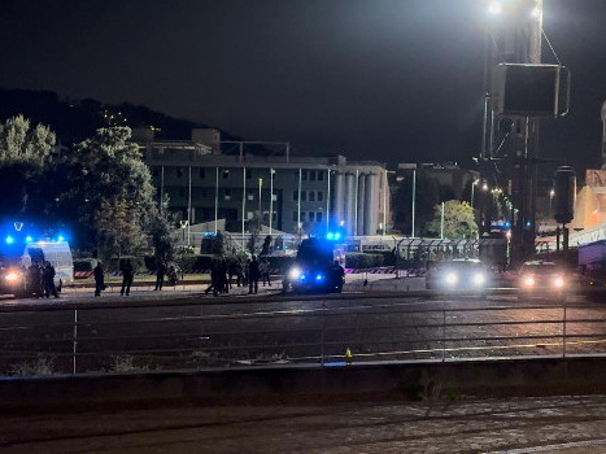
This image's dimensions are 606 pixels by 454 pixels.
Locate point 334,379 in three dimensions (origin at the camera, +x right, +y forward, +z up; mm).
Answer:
(366, 11826, -1790)

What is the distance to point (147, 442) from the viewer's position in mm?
9492

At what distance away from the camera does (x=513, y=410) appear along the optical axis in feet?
37.3

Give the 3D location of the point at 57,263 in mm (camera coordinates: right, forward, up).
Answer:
(-10810, 44463, -1631)

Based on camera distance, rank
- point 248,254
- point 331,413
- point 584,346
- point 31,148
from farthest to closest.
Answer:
point 31,148
point 248,254
point 584,346
point 331,413

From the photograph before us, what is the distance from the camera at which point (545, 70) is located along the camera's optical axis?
89.6 feet

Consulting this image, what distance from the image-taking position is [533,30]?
1290 inches

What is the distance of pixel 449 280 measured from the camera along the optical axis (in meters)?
37.3

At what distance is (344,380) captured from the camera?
11.8 meters

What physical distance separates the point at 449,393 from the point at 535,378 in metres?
1.24

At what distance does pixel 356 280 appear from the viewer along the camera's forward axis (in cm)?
5049

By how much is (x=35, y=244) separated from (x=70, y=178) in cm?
2771

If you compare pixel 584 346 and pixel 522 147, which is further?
pixel 522 147

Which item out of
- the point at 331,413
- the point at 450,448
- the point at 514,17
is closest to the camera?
the point at 450,448

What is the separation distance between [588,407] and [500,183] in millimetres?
31405

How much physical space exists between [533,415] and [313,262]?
26756 mm

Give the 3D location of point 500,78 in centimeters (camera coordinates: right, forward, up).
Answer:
(545, 2783, 411)

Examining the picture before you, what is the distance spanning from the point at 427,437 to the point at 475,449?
647mm

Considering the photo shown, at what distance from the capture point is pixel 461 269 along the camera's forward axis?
3856 cm

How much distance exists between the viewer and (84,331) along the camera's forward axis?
24293mm

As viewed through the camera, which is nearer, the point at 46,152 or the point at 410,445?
the point at 410,445

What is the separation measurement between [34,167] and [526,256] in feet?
153

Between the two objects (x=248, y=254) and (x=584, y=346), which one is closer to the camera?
(x=584, y=346)
